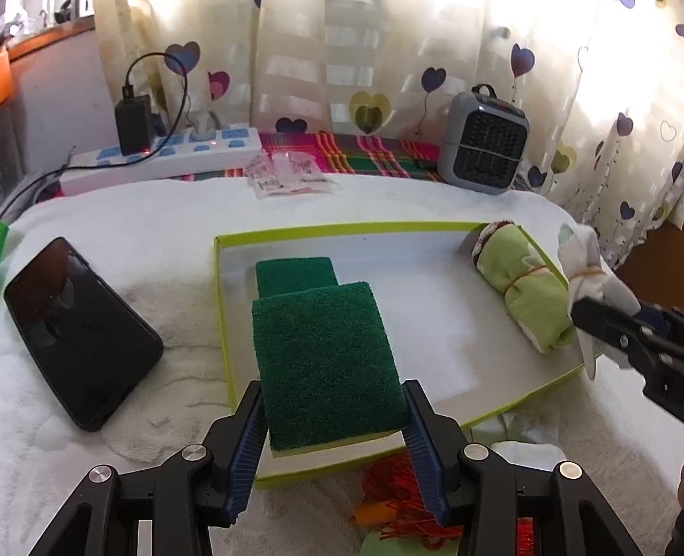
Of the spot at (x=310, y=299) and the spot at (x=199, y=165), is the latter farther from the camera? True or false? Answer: True
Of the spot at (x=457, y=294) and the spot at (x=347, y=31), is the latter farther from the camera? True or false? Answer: True
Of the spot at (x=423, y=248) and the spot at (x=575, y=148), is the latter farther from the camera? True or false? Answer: True
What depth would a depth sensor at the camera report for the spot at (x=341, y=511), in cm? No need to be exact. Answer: 13
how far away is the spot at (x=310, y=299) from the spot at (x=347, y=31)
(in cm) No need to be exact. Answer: 41
